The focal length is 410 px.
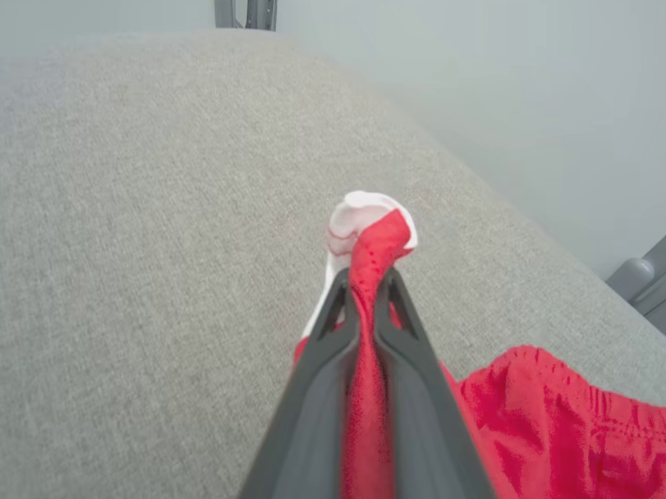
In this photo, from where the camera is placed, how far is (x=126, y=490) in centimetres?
15.3

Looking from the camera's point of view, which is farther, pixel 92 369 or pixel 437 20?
pixel 437 20

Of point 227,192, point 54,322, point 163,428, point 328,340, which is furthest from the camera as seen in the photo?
point 227,192

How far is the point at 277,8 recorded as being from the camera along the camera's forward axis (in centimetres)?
101.0

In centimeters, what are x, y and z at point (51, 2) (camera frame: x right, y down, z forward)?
(-55.9, -49.0, 79.6)

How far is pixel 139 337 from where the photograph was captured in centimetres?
19.2

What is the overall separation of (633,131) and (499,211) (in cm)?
31.3

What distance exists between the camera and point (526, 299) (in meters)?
0.251

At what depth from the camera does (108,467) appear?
0.516 ft

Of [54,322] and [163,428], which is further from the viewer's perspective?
[54,322]

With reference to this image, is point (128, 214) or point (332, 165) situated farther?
point (332, 165)

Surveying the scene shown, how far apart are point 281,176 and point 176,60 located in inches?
7.85

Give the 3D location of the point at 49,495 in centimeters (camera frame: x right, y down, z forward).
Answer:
(-10.4, 9.1, 15.0)

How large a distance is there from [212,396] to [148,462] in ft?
0.109

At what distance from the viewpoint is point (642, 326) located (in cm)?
27.0

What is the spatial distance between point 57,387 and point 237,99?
10.14 inches

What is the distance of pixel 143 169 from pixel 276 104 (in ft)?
0.442

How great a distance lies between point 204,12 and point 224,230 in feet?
3.117

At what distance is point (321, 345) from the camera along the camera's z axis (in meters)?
0.077

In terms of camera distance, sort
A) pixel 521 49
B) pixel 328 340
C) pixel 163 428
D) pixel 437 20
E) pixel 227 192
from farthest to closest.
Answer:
pixel 437 20 → pixel 521 49 → pixel 227 192 → pixel 163 428 → pixel 328 340

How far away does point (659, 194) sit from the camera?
0.482 metres

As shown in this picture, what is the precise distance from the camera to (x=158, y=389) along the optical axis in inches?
7.02

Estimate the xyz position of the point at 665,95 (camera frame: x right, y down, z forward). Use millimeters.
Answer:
(389, -180, 443)
